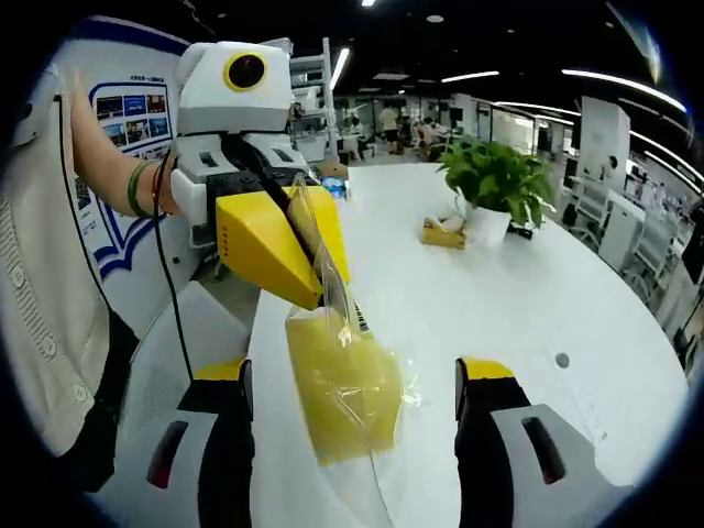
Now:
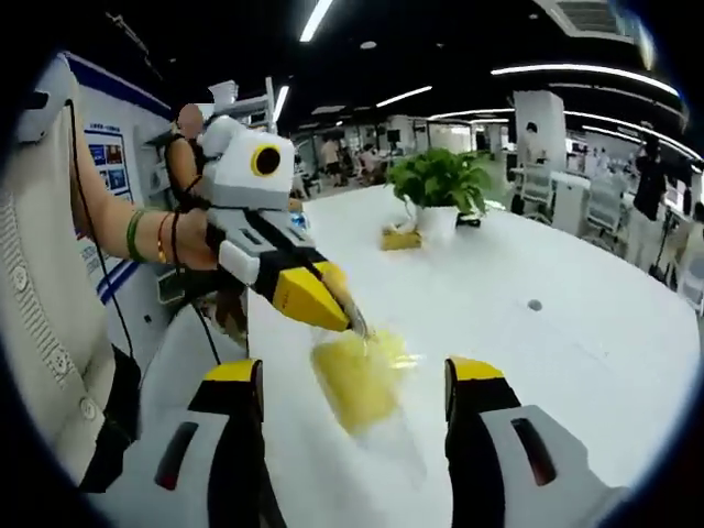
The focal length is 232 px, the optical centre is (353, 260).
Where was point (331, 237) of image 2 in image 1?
[372, 213]
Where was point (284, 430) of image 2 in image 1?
[266, 428]
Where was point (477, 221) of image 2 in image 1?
[530, 232]
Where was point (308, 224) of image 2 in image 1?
[350, 195]
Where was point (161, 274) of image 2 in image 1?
hidden
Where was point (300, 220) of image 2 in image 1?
[343, 188]
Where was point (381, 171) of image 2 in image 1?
[438, 146]
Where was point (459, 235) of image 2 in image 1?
[507, 244]
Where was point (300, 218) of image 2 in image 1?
[343, 186]
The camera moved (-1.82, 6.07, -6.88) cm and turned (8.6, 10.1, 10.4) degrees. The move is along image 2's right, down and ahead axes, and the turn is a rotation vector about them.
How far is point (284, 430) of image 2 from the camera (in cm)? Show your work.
In image 1: (266, 428)
Lens distortion: too large to triangulate
Estimated depth ≈ 27.4 cm
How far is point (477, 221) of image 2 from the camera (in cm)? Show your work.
In image 1: (530, 232)
Lens distortion: too large to triangulate
Estimated depth ≈ 85.1 cm
